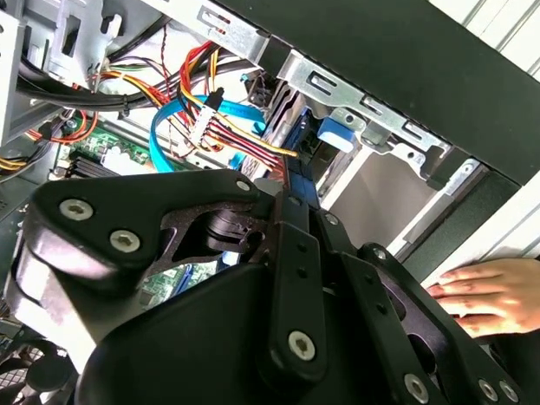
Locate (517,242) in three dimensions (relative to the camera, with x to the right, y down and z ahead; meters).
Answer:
(0.285, 0.046, 0.391)

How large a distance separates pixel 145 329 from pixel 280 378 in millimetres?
26

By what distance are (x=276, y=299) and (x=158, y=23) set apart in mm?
270

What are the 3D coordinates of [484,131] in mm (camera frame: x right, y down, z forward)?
(90, -30, 142)

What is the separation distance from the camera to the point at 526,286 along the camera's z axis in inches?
14.70

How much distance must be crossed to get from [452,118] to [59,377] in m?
0.400

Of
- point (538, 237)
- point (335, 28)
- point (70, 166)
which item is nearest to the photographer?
point (335, 28)

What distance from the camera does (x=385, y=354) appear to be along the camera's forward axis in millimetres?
71

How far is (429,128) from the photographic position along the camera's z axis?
5.59 inches

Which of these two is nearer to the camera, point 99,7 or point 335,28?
point 335,28

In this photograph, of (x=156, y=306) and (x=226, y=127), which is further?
(x=226, y=127)

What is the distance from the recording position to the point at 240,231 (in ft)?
0.372

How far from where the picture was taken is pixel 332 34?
12.3cm

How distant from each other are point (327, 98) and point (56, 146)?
28.0cm

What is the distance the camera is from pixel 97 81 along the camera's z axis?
239 millimetres

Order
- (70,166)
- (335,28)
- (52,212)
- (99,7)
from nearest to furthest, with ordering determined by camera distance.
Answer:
1. (52,212)
2. (335,28)
3. (99,7)
4. (70,166)

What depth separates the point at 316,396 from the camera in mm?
64

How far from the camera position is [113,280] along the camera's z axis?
0.067m

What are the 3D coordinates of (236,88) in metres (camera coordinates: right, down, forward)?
(-0.030, -0.099, 0.299)

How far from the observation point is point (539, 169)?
0.491 ft

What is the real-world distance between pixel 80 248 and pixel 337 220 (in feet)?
0.296

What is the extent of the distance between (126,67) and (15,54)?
140 millimetres

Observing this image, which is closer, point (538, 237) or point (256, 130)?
point (256, 130)
